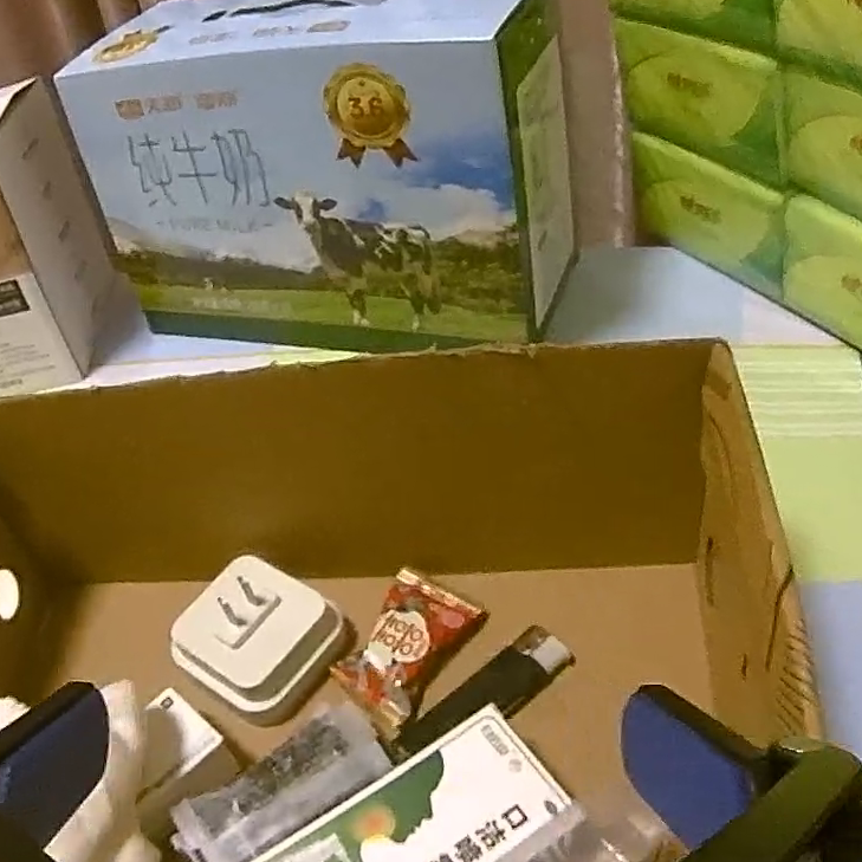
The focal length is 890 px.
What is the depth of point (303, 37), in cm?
41.2
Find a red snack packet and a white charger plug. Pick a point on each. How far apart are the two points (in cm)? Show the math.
Red snack packet: at (423, 623), depth ≈ 37.7 cm
White charger plug: at (259, 634), depth ≈ 37.3 cm
Difference in the image plane ≈ 7.0 cm
Depth difference = 37.7 - 37.3 = 0.4 cm
Total distance = √(difference in the image plane² + depth difference²) = √(7.0² + 0.4²) = 7.0 cm
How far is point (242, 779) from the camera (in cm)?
33.1
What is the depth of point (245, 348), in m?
0.571
